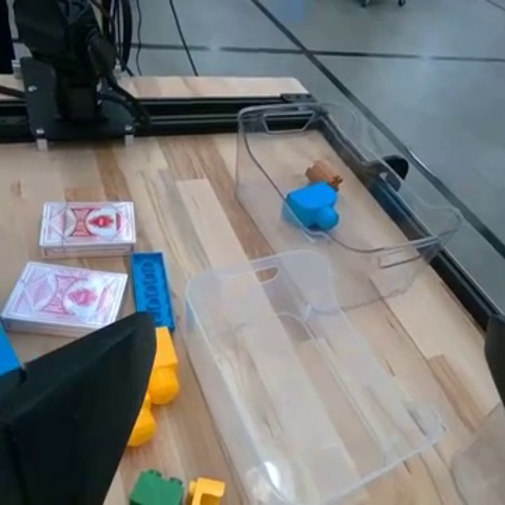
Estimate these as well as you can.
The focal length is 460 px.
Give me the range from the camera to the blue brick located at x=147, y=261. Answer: 46.6 centimeters
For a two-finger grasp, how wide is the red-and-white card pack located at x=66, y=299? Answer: 9.4 centimeters
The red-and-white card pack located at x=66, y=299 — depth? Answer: 41.0 centimeters
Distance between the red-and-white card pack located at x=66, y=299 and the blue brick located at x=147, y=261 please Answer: 8.7 centimeters
